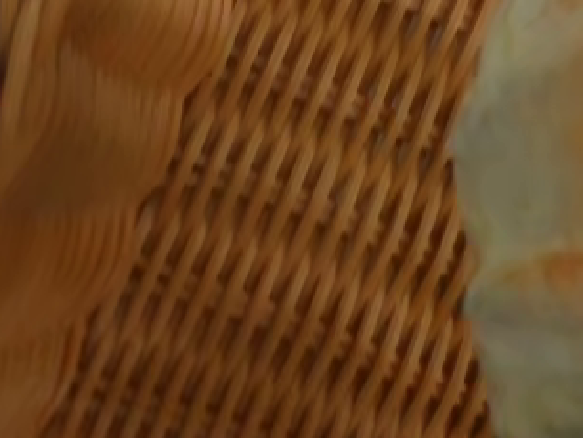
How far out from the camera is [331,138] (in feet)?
0.87

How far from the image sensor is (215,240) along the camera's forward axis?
259 mm

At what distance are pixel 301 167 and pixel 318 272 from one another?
24 mm

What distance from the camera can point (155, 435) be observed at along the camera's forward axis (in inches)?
10.16

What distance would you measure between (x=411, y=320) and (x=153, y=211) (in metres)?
0.07

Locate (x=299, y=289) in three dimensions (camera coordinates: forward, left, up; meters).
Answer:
(0.264, -0.002, -0.016)

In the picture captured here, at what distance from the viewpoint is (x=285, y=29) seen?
260 mm

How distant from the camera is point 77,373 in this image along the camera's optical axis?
25.4 cm

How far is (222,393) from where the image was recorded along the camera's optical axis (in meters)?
0.26

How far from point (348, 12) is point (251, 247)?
0.189 ft

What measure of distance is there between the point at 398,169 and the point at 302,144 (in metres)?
0.02

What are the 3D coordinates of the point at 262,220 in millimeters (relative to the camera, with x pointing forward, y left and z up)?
(262, 6, 0)

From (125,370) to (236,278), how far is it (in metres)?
0.03

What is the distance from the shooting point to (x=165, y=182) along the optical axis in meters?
0.26

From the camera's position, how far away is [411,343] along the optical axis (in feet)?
0.89

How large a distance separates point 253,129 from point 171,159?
0.065 feet

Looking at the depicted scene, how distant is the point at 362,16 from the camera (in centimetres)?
26.4

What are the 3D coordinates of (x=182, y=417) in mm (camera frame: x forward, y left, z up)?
(259, 24, -44)
